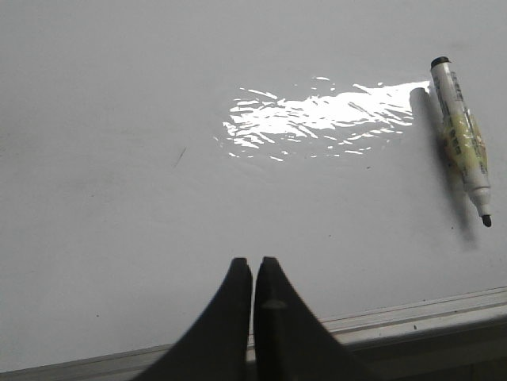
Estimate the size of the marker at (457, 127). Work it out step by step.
Physical size ≈ 12.3 cm
Edges: (432, 61), (490, 215)
Size in pixels = √((490 − 432)² + (215 − 61)²) = 165 px
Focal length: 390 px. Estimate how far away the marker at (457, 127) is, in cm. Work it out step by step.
Depth = focal length × physical size / size in pixels = 390 × 12.3 / 165 = 29.1 cm
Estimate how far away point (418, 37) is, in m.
0.337
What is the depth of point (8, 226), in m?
0.268
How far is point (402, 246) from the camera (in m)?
0.276
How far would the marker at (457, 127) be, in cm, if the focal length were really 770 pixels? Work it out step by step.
Depth = focal length × physical size / size in pixels = 770 × 12.3 / 165 = 57.4 cm
